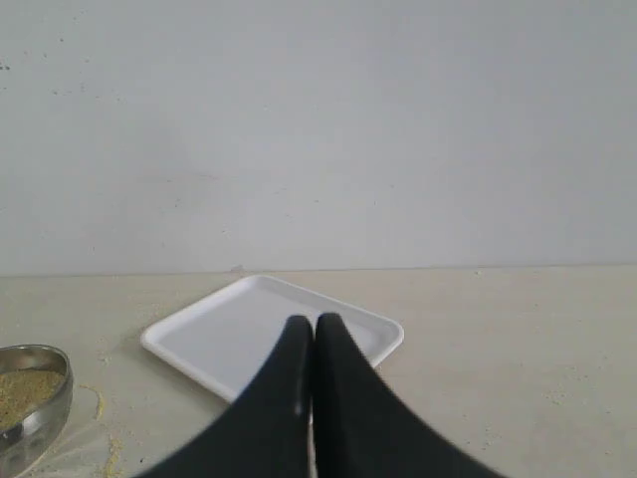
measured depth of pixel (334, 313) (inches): 23.5
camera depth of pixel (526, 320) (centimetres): 55.6
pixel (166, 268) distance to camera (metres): 0.746
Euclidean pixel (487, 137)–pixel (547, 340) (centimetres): 25.2
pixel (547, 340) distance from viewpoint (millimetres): 520
